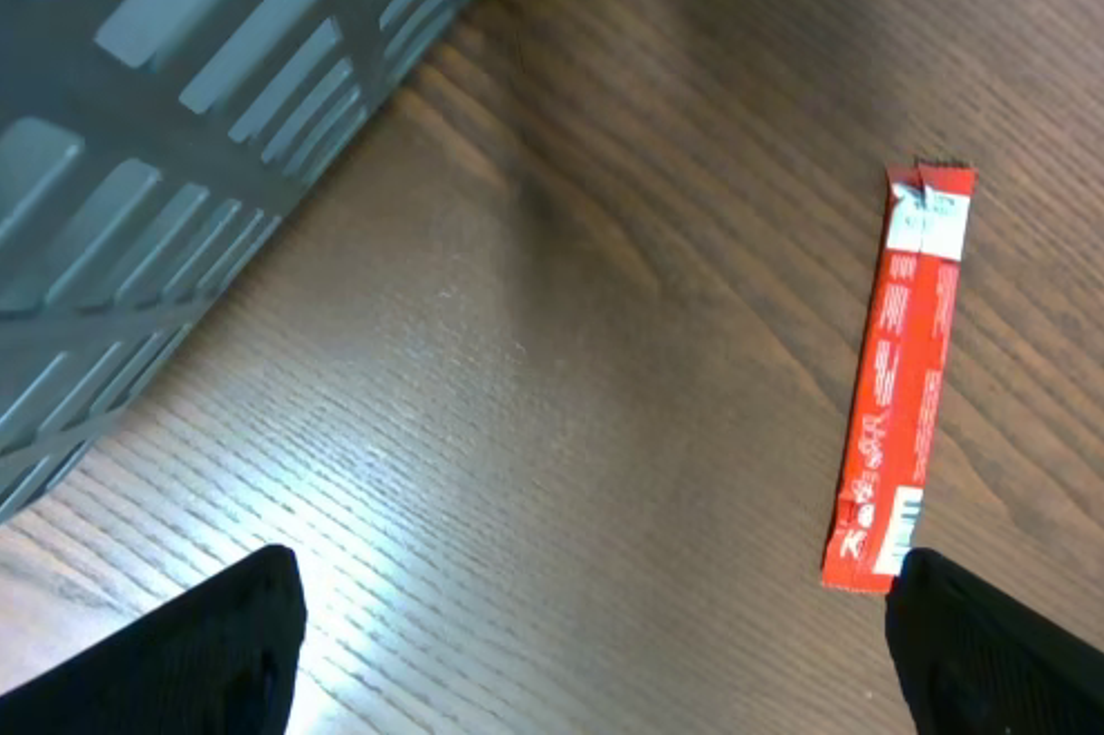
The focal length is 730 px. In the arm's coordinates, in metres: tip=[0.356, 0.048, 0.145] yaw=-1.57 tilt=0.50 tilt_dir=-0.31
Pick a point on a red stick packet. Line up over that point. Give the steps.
Red stick packet: pixel (930, 188)
Going straight down, the gripper lands at: (513, 439)
Gap right in the image ≈ 0.149 m
Gap up in the image ≈ 0.091 m
Image right, in the arm's axes = (cos(yaw), sin(yaw)) = (cos(-1.57), sin(-1.57)) = (0.001, -1.000)
Image up, in the arm's axes = (-sin(yaw), cos(yaw)) = (1.000, 0.001)
Move = gap right × image right + gap up × image up = 0.149 × (0.001, -1.000) + 0.091 × (1.000, 0.001) = (0.091, -0.149) m
Target = tip + move = (0.356, 0.048) + (0.091, -0.149) = (0.447, -0.101) m
Length of the move = √(0.091² + (-0.149)²) = 0.175 m
Lined up before the move (within 0.02 m)? 0.175 ≥ 0.02, so no
